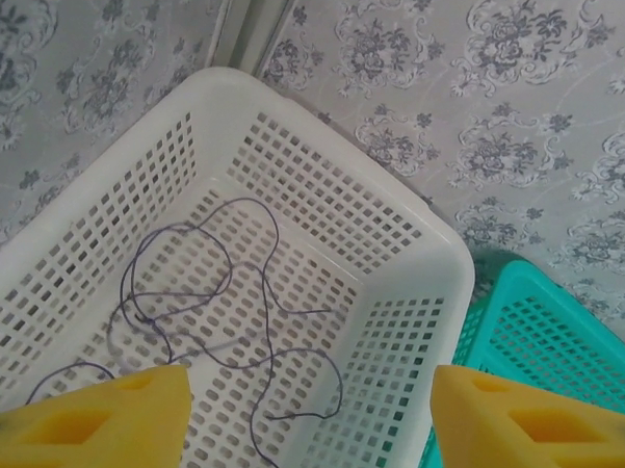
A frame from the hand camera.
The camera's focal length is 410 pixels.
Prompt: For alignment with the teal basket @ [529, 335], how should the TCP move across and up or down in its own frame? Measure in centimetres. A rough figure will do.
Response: right 22, then down 19

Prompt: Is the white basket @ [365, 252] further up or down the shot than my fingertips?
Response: up

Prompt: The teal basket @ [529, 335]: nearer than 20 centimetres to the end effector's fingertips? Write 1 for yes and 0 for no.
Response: 0

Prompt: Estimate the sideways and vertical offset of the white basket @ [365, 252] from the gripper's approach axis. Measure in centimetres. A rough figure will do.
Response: right 5, then down 10

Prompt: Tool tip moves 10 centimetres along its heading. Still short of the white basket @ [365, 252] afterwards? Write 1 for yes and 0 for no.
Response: 1

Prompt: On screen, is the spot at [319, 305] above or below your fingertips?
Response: above

